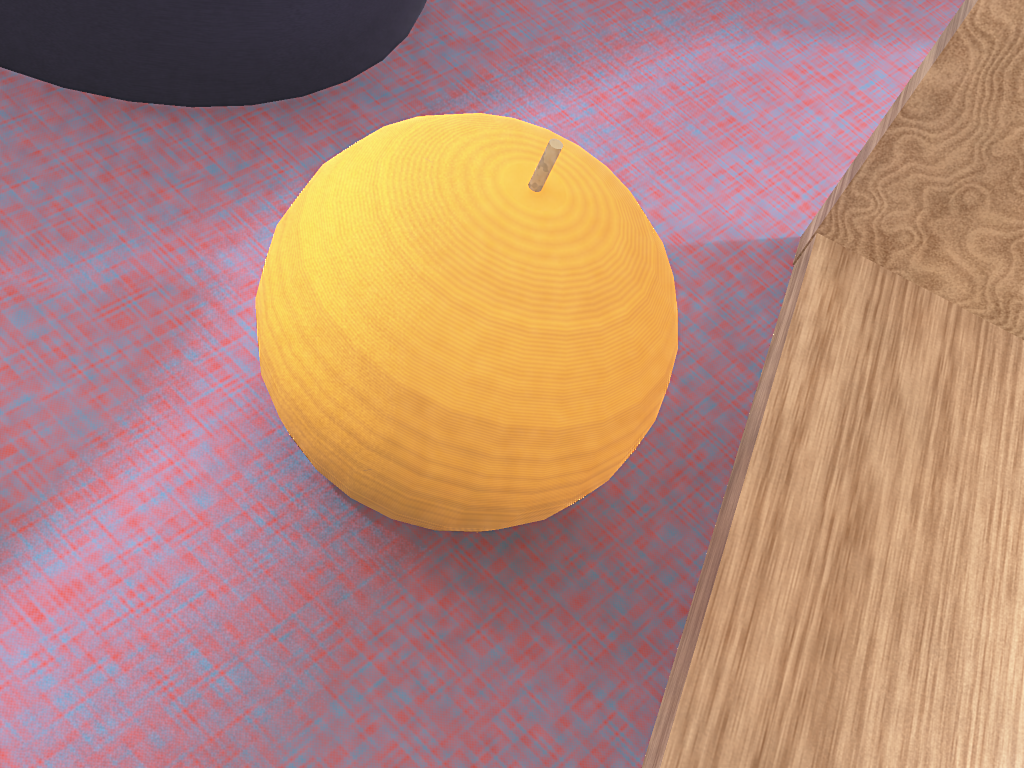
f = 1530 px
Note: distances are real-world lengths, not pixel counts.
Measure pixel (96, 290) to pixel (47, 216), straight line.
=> 2.1 cm
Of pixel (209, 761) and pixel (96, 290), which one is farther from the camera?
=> pixel (96, 290)
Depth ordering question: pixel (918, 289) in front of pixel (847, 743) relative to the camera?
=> no
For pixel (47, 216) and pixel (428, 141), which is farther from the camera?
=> pixel (47, 216)
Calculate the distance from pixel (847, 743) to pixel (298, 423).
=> 11.9 cm
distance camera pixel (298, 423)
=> 27.1 cm
